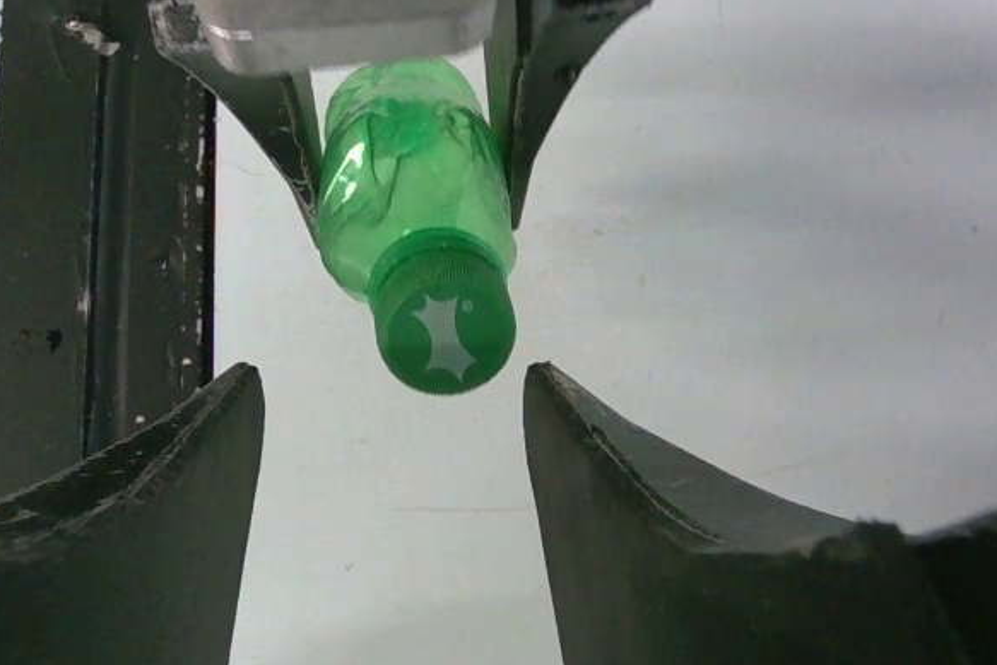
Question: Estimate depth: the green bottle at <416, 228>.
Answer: It's roughly 17.7 cm from the lens.

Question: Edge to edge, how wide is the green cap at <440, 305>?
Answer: I'd say 2.8 cm.

